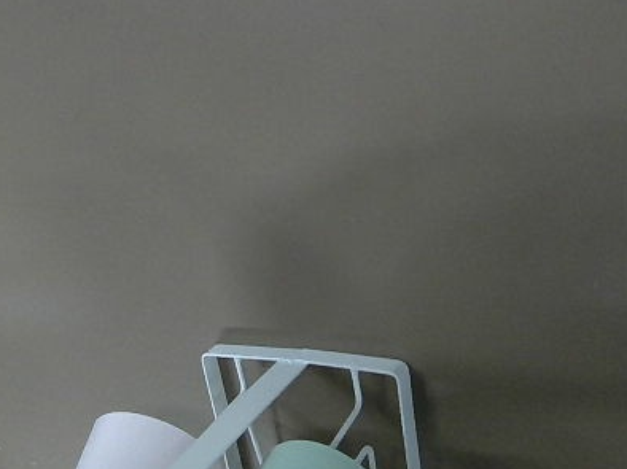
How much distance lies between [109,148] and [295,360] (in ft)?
0.570

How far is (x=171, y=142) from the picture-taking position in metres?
0.434

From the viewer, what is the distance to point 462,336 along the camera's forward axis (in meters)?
0.387

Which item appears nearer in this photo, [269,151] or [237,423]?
[237,423]

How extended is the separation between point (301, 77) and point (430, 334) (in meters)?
0.152

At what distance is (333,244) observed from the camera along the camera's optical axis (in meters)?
0.405

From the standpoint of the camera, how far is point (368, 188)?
1.272 feet

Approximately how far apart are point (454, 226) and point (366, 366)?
3.69 inches

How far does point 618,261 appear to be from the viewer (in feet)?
1.124

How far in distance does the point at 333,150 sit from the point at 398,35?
2.65 inches

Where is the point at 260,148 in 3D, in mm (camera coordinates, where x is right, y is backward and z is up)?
(-30, -409, 48)

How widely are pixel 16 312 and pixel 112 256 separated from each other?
0.356 ft

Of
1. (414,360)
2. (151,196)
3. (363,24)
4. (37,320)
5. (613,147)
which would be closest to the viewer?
(613,147)

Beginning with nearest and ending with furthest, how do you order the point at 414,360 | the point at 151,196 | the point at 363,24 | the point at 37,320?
the point at 363,24 → the point at 414,360 → the point at 151,196 → the point at 37,320

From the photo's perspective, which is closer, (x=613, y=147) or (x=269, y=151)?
(x=613, y=147)

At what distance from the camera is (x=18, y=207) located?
50.3 cm

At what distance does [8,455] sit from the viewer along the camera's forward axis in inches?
22.86

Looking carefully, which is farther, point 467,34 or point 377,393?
point 377,393

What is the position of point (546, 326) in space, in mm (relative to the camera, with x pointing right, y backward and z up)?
(114, -366, -45)

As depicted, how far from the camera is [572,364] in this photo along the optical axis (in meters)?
0.365

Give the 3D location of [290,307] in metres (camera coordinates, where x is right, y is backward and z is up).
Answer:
(-0.013, -0.428, -0.042)

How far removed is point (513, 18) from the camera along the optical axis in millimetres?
336

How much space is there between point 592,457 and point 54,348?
1.177 ft
